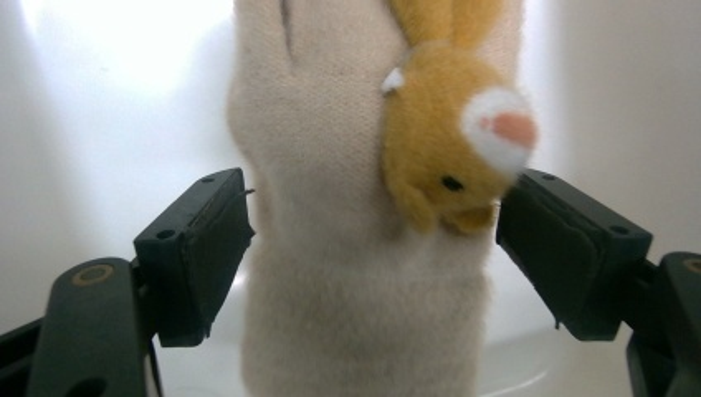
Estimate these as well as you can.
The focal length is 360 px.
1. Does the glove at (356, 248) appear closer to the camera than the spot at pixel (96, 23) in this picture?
Yep.
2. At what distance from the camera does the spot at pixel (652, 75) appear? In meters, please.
Estimated at 0.152 meters.
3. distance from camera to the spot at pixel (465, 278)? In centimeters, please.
It's about 9.8 centimeters away.
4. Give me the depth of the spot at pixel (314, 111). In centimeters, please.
8.4 centimeters, roughly.
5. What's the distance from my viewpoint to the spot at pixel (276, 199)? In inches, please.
The depth is 3.7 inches.
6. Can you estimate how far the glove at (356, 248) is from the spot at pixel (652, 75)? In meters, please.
I get 0.155 meters.
